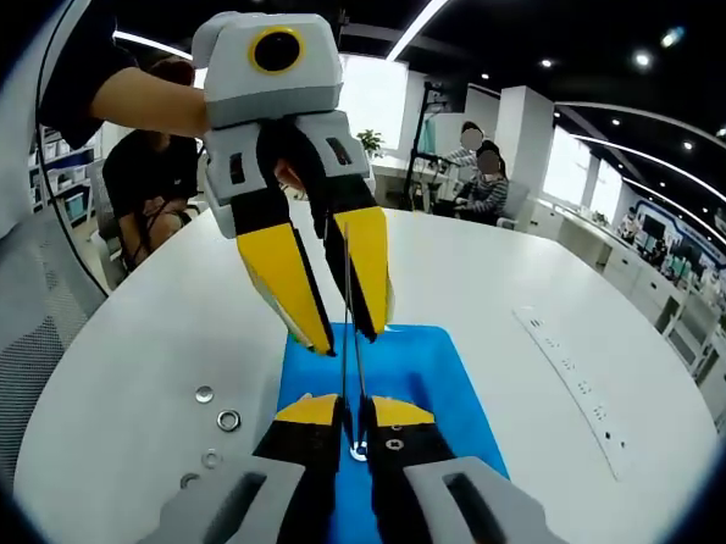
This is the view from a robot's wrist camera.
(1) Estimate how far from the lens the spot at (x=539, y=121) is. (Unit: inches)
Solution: 110.7 in
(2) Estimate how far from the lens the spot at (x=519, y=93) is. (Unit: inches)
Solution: 106.7 in
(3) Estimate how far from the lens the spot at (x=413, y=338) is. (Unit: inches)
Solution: 7.6 in
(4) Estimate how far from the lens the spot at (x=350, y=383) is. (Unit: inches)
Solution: 7.6 in
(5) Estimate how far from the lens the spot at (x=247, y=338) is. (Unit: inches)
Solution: 8.7 in
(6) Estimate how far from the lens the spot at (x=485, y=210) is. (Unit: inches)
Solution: 73.1 in
